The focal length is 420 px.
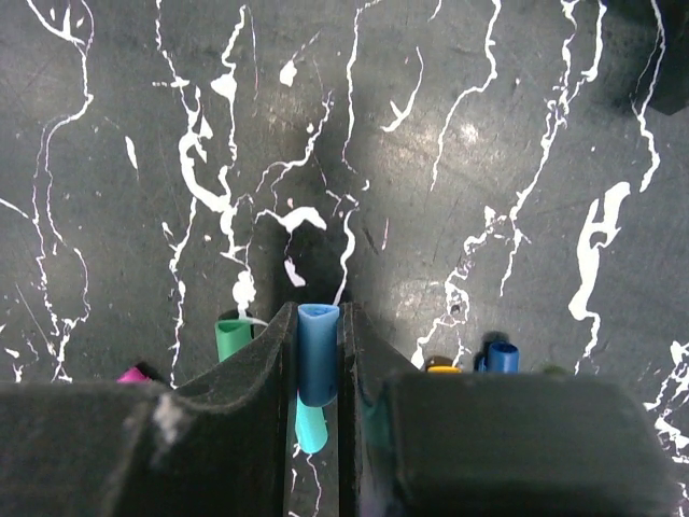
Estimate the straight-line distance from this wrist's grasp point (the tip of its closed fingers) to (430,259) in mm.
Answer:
43

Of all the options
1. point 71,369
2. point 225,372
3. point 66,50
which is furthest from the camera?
point 71,369

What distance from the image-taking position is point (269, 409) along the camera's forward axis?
6.8 cm

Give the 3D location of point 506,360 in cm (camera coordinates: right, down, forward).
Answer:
(6.0, 3.6, 15.6)

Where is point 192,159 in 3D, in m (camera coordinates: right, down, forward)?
(-0.052, -0.035, 0.144)

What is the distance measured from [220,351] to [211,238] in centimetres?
4.1

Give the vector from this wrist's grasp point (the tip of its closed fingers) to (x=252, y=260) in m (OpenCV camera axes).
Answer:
(-0.026, -0.018, 0.004)

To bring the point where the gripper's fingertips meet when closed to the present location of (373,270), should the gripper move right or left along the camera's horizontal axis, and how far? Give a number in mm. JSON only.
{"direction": "right", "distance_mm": 18}

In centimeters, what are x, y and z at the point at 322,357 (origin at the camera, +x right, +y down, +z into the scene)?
(-0.7, 2.8, 12.6)

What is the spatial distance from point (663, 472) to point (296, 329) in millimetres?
97

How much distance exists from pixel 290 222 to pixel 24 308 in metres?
0.106

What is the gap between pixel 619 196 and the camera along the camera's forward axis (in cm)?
15.0

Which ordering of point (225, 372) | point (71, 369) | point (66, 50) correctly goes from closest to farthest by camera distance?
point (225, 372), point (66, 50), point (71, 369)

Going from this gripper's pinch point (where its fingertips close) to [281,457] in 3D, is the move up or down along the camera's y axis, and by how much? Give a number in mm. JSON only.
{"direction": "down", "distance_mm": 21}

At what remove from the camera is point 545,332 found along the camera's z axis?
0.536 feet

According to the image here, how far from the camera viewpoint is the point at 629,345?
166 mm

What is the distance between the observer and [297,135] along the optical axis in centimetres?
14.2

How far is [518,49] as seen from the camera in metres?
0.136

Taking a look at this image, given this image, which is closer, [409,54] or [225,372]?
[225,372]

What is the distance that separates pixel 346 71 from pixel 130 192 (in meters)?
0.084

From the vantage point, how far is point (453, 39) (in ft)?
0.444

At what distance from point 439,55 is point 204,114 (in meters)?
0.080

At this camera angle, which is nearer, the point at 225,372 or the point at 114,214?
the point at 225,372

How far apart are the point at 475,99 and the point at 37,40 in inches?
5.60

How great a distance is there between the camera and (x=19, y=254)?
0.151 m

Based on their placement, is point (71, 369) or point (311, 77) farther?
point (71, 369)

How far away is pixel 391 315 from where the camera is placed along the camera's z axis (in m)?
0.160
